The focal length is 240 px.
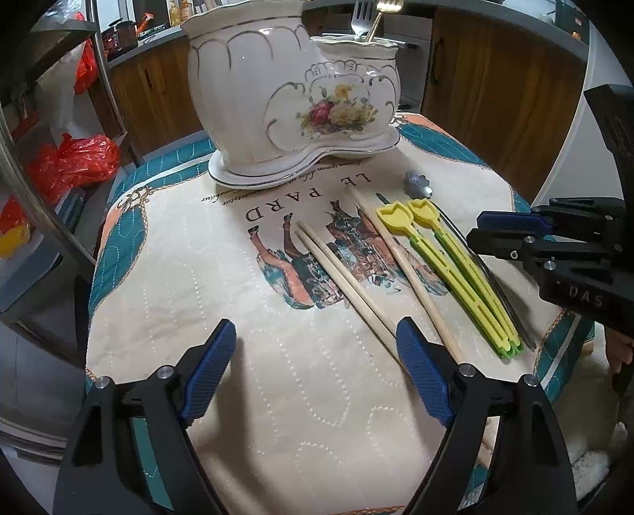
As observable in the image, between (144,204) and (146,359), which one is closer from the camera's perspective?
(146,359)

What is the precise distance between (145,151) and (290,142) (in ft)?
5.117

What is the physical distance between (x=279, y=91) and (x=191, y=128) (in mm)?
1499

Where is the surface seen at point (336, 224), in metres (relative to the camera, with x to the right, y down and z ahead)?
(0.016, -0.026, 0.172)

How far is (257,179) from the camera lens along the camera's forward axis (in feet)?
0.577

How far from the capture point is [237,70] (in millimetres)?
103

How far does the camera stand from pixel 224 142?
15.4 centimetres

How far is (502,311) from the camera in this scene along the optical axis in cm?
11.7

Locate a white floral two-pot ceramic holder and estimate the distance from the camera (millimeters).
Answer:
(293, 99), 131 millimeters

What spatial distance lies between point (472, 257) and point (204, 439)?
204mm

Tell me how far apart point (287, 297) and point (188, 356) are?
7.1 centimetres

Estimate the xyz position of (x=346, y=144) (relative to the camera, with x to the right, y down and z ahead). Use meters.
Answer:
(0.028, -0.099, 0.193)

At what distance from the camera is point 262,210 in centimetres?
18.4

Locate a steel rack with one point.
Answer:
(34, 205)

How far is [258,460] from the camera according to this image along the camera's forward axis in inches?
3.40

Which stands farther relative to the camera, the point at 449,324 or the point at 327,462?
the point at 449,324

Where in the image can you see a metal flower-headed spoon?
(416, 184)

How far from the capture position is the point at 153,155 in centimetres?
120.1

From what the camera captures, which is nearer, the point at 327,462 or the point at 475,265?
the point at 327,462

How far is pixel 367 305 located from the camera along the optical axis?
0.442 ft
